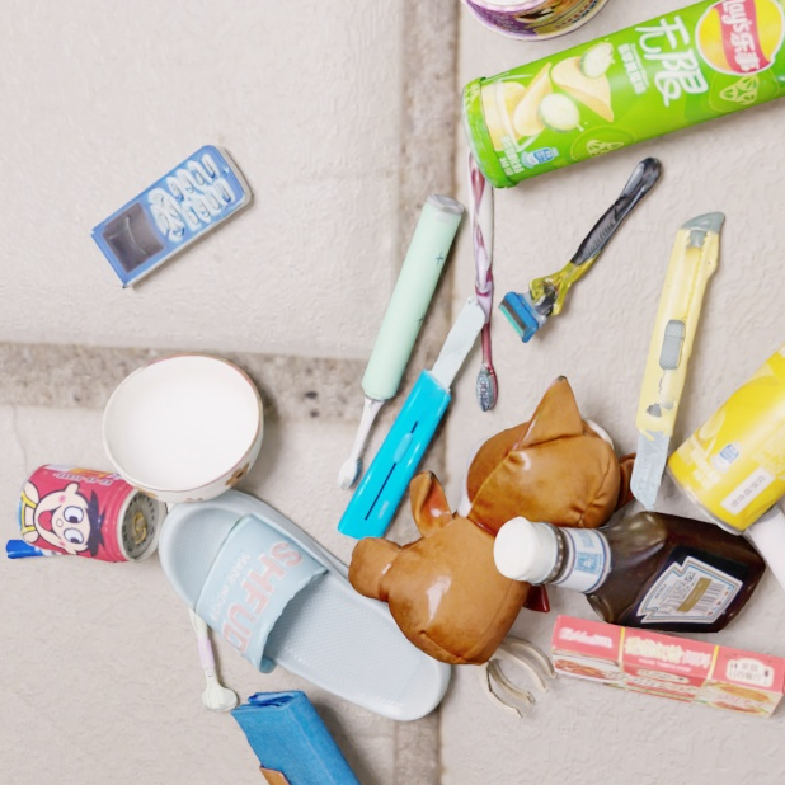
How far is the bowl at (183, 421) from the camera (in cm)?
84.1
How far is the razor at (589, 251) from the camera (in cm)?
76.2
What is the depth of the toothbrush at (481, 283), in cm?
78.6
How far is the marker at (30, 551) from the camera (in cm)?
92.7
